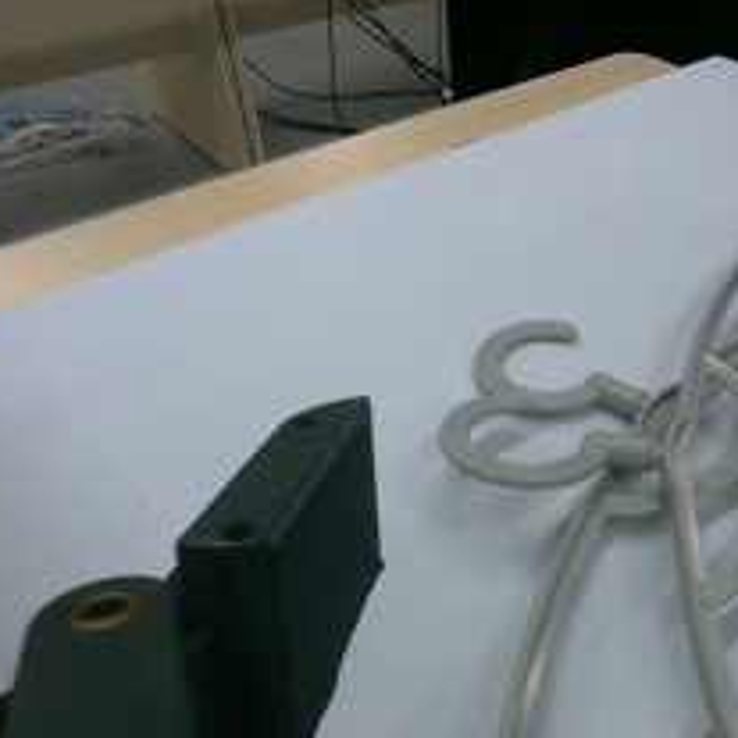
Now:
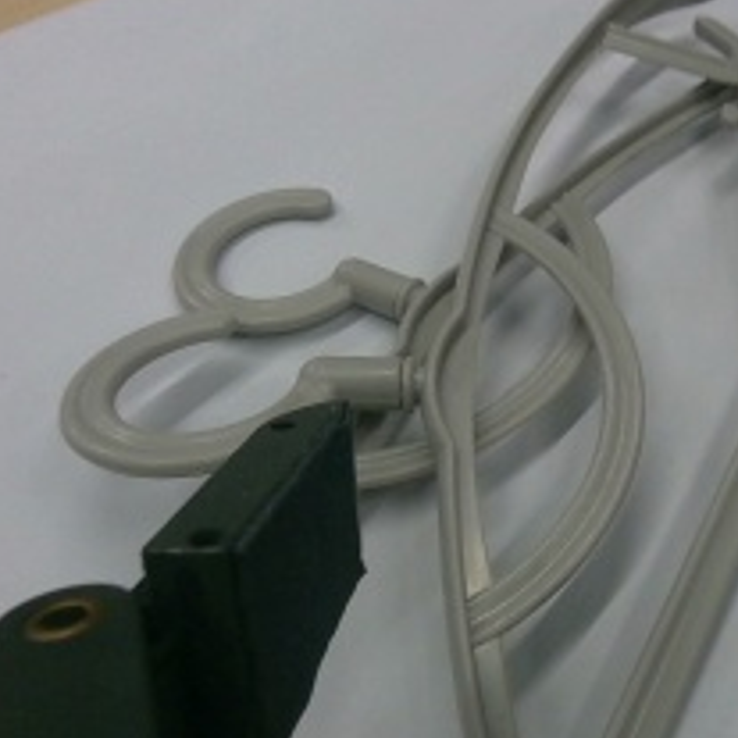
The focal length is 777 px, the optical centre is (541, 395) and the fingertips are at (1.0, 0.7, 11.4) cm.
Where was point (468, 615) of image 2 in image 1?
[699, 592]
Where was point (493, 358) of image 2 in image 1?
[693, 447]
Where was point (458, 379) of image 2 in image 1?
[682, 453]
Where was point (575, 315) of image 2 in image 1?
out of view
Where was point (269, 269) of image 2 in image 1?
[537, 372]
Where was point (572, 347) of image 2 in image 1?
out of view
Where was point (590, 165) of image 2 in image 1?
out of view
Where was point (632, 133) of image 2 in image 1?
out of view
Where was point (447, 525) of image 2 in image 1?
[680, 535]
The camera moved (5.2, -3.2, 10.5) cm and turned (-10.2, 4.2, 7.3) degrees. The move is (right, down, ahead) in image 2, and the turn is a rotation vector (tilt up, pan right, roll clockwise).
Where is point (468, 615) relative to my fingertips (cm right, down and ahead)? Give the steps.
Match in image 1: (699, 592)
Lens distortion: small
With the camera's turn undone = (699, 592) rotated by (10.2, -4.2, -7.3) degrees = (651, 431)
Shift in y = 431 - 615 = -184 px
Pixels from centre = 431 - 395 = 36 px
Depth = (focal length × move down - pixels from centre × move ahead) / shift = (777 × (-3.2) - 36 × 10.5) / (-184) = (-2486.4 - 378) / (-184) = -2864.4 / (-184) = 15.6 cm
Right of the camera = (x - centre x) × depth / focal length = (468 - 541) × 15.6 / 777 = -1.5 cm
Down from the camera = (y - centre y) × depth / focal length = (615 - 395) × 15.6 / 777 = 4.4 cm
Offset = (right, down, depth) - fingertips = (-1.5, 4.4, 15.6) - (1.0, 0.7, 11.4) = (-2.5, 3.7, 4.2) cm
Between the fingers? no
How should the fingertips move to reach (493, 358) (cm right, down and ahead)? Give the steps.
Match in image 1: (693, 447)
Lens distortion: small
With the camera's turn undone = (693, 447) rotated by (10.2, -4.2, -7.3) degrees = (632, 293)
Shift in x = 632 - 493 = 139 px
Pixels from centre = 632 - 541 = 91 px
Depth = (focal length × move right - pixels from centre × move ahead) / shift = (777 × 5.2 - 91 × 10.5) / 139 = (4040.4 - 955.5) / 139 = 3084.9 / 139 = 22.2 cm
Right of the camera = (x - centre x) × depth / focal length = (493 - 541) × 22.2 / 777 = -1.4 cm
Down from the camera = (y - centre y) × depth / focal length = (358 - 395) × 22.2 / 777 = -1.1 cm
Offset = (right, down, depth) - fingertips = (-1.4, -1.1, 22.2) - (1.0, 0.7, 11.4) = (-2.4, -1.8, 10.8) cm
Between the fingers? no
